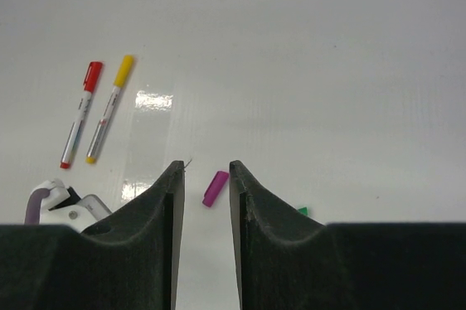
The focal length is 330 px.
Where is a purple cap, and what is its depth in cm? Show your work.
Location: (220, 178)
Edges: (205, 205), (224, 171)
Apparent span = sqrt((224 - 205)**2 + (205 - 171)**2) = 39 px
True span ~ 4.1 cm
Distance from the camera = focal length * true span / apparent span = 330 * 4.1 / 39 = 34.7 cm
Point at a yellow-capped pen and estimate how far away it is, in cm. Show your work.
Location: (95, 147)
Edges: (89, 163), (129, 56)
Apparent span = sqrt((129 - 89)**2 + (163 - 56)**2) = 114 px
True span ~ 14.1 cm
Distance from the camera = focal length * true span / apparent span = 330 * 14.1 / 114 = 40.8 cm
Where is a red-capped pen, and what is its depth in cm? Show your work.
Location: (95, 66)
Edges: (63, 168), (96, 61)
Apparent span = sqrt((96 - 63)**2 + (168 - 61)**2) = 112 px
True span ~ 14.1 cm
Distance from the camera = focal length * true span / apparent span = 330 * 14.1 / 112 = 41.5 cm
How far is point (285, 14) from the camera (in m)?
0.375
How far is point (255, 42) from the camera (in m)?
0.377
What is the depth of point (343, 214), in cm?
31.8
